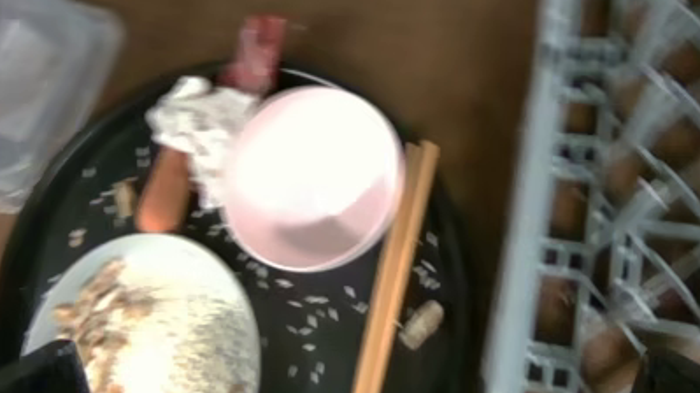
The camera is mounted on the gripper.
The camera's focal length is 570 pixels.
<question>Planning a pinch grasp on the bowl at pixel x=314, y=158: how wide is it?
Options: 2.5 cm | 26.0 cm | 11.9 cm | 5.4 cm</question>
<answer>11.9 cm</answer>
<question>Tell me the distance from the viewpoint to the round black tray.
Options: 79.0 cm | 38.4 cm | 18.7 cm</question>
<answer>38.4 cm</answer>
